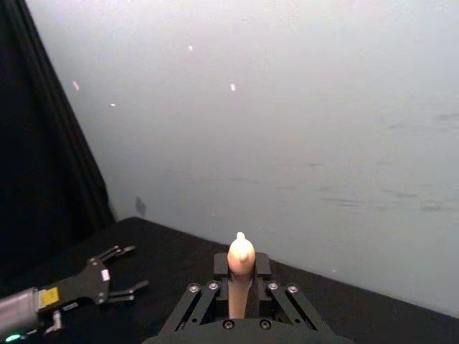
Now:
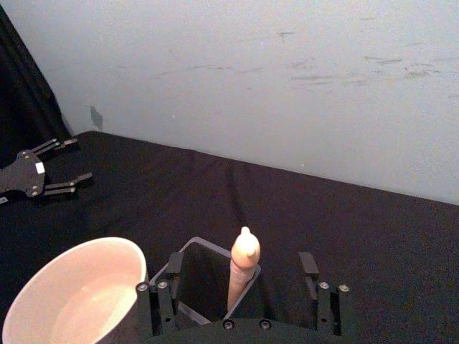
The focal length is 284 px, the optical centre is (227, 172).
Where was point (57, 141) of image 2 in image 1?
[119, 248]
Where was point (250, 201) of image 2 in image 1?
hidden
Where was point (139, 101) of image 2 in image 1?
[182, 198]
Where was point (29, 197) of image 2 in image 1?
[96, 304]
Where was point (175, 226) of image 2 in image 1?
hidden
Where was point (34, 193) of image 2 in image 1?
[101, 301]
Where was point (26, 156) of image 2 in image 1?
[94, 263]
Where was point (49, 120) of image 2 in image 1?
[98, 205]
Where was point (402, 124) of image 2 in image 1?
[425, 246]
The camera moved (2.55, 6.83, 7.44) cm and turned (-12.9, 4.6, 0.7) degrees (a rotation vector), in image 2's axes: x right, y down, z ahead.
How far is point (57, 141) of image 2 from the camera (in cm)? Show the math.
Match in image 1: (119, 248)
Lens distortion: small
Without the rotation = (119, 248) rotated by (12.9, -4.6, -0.7) degrees = (97, 185)
Disparity in y = 185 - 141 = 44 px
Pixels from centre = 185 - 172 = 13 px
Depth = (focal length · move down - pixels from centre · move ahead) / disparity = (284 · 6.83 - 13 · 7.44) / 44 = (1939.72 - 96.72) / 44 = 1843 / 44 = 41.9 cm
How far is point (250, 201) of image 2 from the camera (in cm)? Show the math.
Match in image 1: hidden, so can't triangulate
Depth ≈ 43.8 cm
